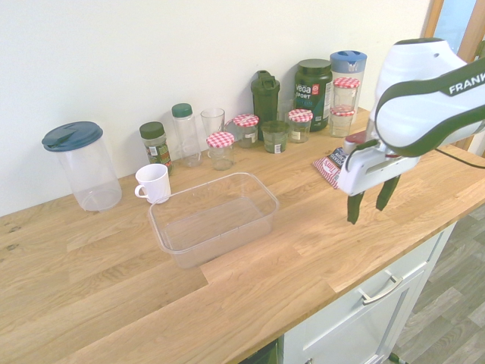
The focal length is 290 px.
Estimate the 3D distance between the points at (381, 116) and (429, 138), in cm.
6.5
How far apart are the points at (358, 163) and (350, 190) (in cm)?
5.3
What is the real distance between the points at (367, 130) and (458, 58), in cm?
16.5
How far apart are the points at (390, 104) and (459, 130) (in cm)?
8.9
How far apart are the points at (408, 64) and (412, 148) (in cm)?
14.6
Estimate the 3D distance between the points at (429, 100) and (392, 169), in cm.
24.4
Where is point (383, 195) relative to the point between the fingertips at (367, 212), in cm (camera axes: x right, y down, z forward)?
3.4, -3.8, -0.1
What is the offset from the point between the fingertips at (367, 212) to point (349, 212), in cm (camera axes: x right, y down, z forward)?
-4.7, -0.3, -2.6
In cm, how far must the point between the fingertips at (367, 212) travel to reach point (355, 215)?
5.5
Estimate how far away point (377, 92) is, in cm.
49.4
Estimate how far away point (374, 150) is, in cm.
52.1
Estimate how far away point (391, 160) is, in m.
0.551
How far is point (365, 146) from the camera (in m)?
0.506
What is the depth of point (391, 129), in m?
0.382
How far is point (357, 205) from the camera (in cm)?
58.2
